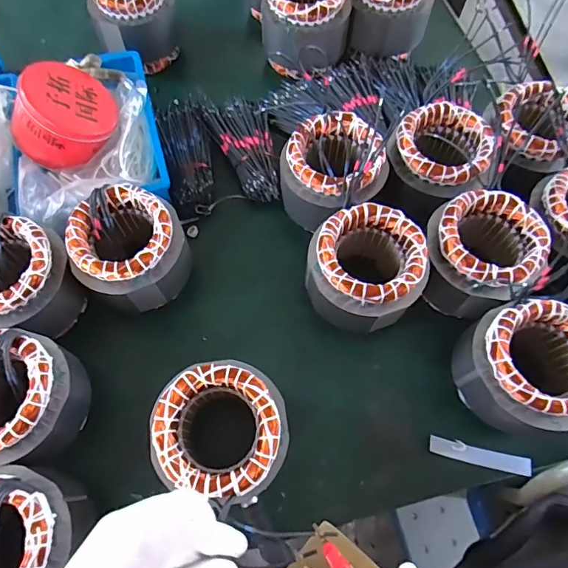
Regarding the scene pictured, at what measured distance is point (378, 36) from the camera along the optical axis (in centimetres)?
77.4

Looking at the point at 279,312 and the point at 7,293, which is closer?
the point at 7,293

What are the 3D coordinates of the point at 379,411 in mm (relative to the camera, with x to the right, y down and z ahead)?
(126, 169, 582)

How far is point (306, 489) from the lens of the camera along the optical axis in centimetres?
55.0

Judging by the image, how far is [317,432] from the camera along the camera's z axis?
572mm

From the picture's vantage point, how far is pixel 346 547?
34.7 centimetres

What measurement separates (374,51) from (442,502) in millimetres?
1049

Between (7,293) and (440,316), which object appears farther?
(440,316)

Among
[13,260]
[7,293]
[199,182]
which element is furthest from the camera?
[199,182]

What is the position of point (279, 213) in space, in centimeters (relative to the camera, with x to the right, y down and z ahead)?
(-0.8, -11.5, 70.8)

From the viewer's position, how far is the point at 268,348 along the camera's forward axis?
60.6cm

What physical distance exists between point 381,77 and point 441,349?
484 millimetres

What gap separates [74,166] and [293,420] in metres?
0.50

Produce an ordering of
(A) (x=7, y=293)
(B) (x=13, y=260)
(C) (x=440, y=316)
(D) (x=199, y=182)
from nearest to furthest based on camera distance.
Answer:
(A) (x=7, y=293) < (B) (x=13, y=260) < (C) (x=440, y=316) < (D) (x=199, y=182)

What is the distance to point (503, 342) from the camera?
49.6 cm

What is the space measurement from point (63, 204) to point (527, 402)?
612mm

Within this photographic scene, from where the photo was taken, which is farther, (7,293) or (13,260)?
(13,260)

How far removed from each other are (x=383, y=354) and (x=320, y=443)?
149 millimetres

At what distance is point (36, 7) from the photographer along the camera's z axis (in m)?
0.98

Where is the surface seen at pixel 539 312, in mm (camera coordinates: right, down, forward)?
(290, 33, 509)

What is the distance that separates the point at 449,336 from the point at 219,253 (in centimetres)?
35.4

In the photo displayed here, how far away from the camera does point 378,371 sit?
60.2 centimetres

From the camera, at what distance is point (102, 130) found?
64.0 centimetres
